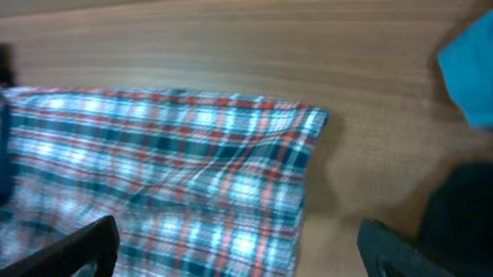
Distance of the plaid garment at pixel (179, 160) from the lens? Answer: 29.3 centimetres
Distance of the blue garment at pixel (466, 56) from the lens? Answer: 19.2 centimetres
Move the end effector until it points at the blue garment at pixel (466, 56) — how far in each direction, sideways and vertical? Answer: 17.2 centimetres to the right; 4.9 centimetres up
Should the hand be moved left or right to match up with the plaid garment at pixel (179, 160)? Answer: left
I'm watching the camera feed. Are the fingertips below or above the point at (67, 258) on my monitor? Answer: above
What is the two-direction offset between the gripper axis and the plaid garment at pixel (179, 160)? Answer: 7.7 centimetres to the left; 7.5 centimetres down
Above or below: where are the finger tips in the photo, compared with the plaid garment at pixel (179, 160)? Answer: below
